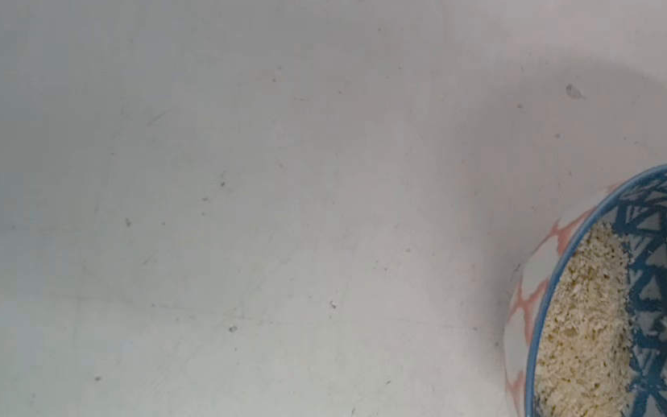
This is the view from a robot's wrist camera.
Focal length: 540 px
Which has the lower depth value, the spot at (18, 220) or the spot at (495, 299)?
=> the spot at (18, 220)
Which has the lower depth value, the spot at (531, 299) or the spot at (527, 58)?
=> the spot at (531, 299)
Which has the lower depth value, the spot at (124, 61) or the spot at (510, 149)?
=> the spot at (124, 61)
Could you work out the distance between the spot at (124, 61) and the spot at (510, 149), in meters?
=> 0.122 metres
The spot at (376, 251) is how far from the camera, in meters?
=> 0.184 metres
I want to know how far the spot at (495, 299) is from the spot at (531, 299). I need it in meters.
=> 0.052 metres
